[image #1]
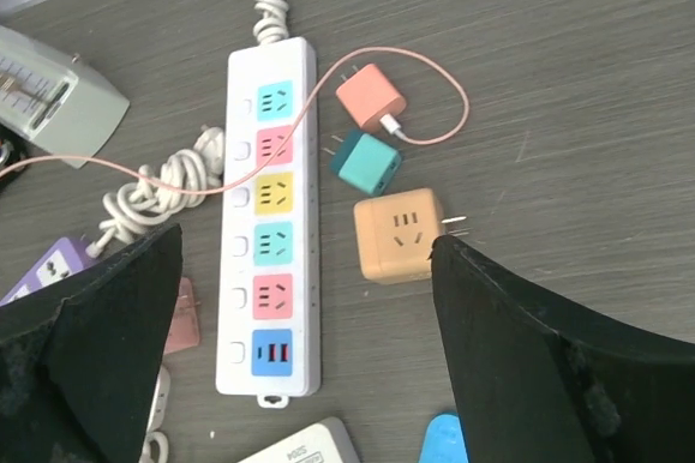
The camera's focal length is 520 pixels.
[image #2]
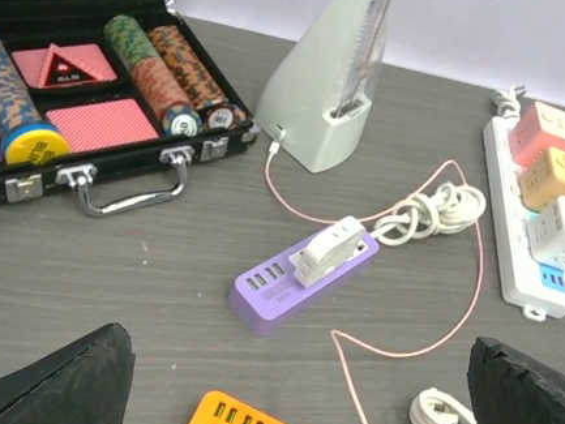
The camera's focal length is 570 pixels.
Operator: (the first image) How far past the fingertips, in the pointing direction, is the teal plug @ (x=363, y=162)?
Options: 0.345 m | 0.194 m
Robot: 0.194 m
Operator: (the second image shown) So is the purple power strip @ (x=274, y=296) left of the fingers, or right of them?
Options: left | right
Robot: left
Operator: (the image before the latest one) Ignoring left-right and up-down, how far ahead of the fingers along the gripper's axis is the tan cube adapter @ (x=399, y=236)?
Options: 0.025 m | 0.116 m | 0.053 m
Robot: 0.116 m
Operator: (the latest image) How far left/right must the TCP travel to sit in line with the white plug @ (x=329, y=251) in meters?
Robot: Right by 0.018 m
